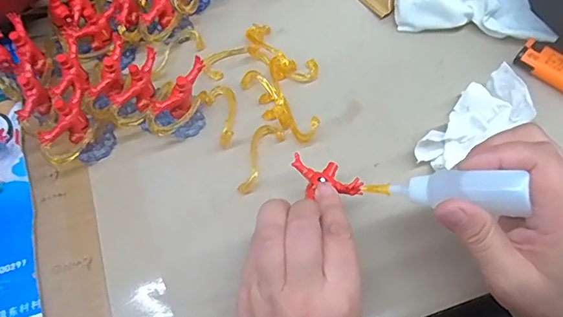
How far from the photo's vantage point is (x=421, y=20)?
0.39 m

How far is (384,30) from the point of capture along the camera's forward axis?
0.40 meters

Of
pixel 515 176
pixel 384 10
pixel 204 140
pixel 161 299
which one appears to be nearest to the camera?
pixel 515 176

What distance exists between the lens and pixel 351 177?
0.33 metres

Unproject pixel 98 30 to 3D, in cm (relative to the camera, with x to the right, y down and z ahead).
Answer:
(-14.1, -9.9, 36.3)

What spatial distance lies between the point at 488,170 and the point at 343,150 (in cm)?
12.3

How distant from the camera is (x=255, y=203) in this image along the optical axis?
32.8 centimetres

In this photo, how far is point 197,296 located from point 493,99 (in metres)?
0.25

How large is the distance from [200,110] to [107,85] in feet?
0.23

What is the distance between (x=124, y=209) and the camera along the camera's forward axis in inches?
13.09

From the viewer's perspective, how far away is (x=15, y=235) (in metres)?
0.33

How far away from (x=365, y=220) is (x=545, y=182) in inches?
4.52

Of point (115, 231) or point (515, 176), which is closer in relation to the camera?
point (515, 176)

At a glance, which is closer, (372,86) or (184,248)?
(184,248)

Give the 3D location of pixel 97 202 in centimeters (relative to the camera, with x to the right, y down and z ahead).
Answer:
(-13.2, 3.2, 33.6)

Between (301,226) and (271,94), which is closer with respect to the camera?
(301,226)

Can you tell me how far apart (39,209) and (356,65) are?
0.865ft

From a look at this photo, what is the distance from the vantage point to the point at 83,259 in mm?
319

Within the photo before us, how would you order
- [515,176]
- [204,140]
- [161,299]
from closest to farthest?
[515,176] → [161,299] → [204,140]

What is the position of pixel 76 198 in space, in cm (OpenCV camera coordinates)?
(-14.7, 2.9, 33.8)

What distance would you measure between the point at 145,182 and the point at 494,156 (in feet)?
0.76

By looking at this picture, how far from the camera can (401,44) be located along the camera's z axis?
0.39 meters

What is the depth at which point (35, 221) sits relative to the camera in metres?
0.33
